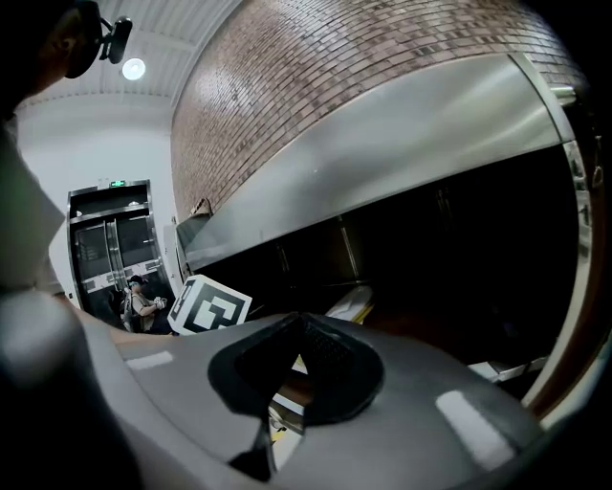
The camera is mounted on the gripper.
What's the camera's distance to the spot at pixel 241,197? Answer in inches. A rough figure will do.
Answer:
approx. 7 in
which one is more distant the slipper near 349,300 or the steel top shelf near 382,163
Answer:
the slipper
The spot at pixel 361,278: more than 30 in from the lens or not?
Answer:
no
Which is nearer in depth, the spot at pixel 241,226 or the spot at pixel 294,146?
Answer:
the spot at pixel 294,146
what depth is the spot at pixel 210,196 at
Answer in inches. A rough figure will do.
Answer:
approx. 52 in
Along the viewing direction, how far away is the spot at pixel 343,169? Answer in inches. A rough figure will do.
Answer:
approx. 4 in
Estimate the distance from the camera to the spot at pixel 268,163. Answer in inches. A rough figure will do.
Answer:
approx. 5 in
